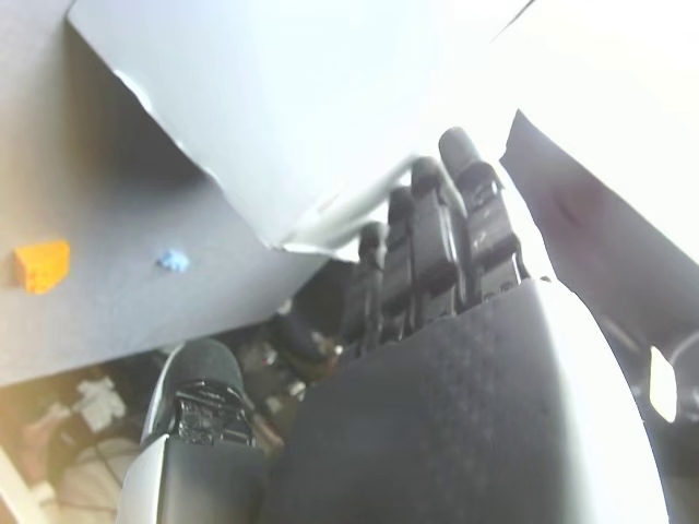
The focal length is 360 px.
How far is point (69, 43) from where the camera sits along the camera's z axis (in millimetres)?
180

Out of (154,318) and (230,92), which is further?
(154,318)

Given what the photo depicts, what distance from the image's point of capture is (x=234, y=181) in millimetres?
144

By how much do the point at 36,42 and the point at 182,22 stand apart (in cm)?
8.5

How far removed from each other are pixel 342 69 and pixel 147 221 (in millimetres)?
271

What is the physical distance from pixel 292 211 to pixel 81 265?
276mm

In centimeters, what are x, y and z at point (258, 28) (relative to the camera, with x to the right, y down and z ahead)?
(-4.6, -9.9, 14.2)

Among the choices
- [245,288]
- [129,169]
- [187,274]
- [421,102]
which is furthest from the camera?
[245,288]

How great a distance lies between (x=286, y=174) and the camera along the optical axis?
5.45 inches

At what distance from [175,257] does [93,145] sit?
175 mm

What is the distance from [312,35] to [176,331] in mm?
518

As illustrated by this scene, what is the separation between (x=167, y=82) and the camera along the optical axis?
15.3 cm

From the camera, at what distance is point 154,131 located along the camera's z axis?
0.258m

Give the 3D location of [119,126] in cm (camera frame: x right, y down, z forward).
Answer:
(-16.8, -10.1, 23.5)

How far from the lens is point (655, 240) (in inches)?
17.05

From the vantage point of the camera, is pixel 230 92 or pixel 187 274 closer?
pixel 230 92

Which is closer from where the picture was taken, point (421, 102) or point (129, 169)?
point (421, 102)

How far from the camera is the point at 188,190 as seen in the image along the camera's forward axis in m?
0.330

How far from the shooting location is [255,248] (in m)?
0.516

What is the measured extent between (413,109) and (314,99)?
3.8 cm

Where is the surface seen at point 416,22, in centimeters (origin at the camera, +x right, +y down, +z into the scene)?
(1.5, -9.1, 12.7)

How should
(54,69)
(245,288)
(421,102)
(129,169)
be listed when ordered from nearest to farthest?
(421,102) → (54,69) → (129,169) → (245,288)

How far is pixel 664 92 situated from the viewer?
30.9 cm
